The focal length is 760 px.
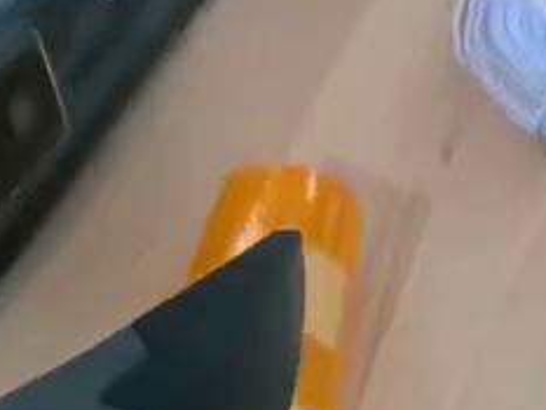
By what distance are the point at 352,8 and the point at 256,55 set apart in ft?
0.134

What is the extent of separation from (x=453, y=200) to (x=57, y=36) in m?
0.118

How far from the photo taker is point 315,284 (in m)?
0.165

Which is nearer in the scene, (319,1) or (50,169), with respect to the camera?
(50,169)

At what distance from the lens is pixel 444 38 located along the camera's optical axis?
256mm

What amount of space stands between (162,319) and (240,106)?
0.534ft

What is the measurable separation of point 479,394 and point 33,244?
12.2 cm

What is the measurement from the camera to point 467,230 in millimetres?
219

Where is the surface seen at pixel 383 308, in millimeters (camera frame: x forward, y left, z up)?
(205, -30, -28)

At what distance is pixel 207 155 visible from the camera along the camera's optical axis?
0.227 meters

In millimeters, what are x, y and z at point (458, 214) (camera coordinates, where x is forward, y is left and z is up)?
(221, -55, -3)

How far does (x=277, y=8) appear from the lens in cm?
25.8

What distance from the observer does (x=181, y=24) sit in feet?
0.834

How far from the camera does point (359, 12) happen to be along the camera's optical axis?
10.24 inches

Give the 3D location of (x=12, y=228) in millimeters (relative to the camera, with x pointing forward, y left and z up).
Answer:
(204, 65, -5)

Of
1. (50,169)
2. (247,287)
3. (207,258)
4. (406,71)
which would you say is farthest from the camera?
(406,71)

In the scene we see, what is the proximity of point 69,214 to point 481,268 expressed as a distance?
0.115 meters

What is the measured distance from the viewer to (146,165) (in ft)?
0.734

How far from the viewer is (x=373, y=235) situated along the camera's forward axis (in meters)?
0.216

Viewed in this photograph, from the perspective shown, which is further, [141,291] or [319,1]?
[319,1]

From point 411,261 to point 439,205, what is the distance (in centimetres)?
2.1

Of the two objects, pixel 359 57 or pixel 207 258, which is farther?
pixel 359 57

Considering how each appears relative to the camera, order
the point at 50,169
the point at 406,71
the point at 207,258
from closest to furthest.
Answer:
1. the point at 207,258
2. the point at 50,169
3. the point at 406,71
